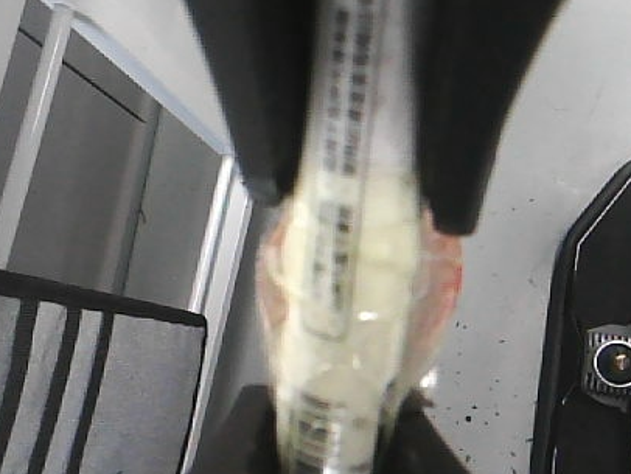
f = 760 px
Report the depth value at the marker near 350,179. 7.9 centimeters, roughly.
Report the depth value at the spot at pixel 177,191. 112.8 centimeters, roughly.
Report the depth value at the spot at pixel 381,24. 7.2 centimeters, roughly.
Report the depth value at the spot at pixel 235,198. 65.5 centimeters, roughly.
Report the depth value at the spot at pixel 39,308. 38.9 centimeters, roughly.
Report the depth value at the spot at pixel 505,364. 97.9 centimeters, roughly.
